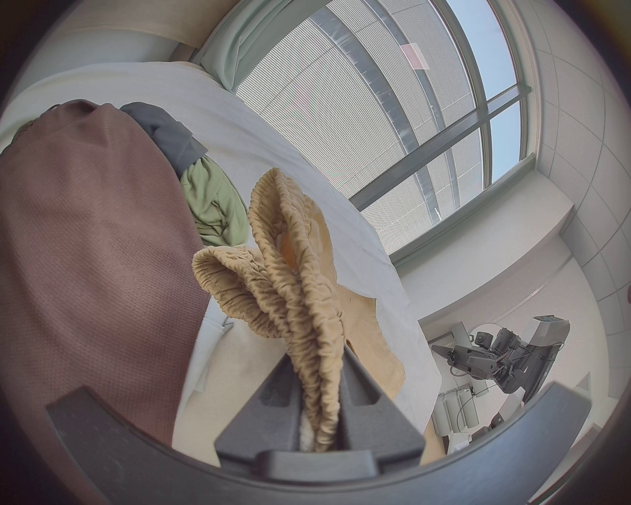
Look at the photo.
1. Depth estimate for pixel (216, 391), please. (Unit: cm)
11.5 centimetres or so.
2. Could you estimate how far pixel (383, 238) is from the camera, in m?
Close to 1.938 metres.
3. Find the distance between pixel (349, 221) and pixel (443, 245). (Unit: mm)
That's roughly 1690 millimetres.
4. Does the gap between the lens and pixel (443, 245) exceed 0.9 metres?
Yes.
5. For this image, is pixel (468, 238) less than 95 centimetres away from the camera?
No.
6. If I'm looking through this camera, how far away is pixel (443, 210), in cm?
Depth: 174.7 centimetres.
